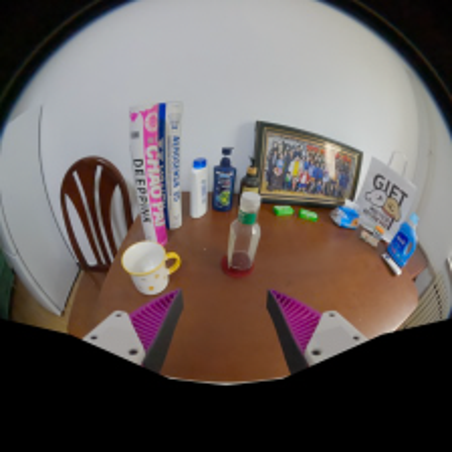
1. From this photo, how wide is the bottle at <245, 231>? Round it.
Close to 6 cm.
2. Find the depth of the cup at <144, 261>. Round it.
The depth is 39 cm.
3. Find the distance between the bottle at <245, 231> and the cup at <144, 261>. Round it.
I get 25 cm.
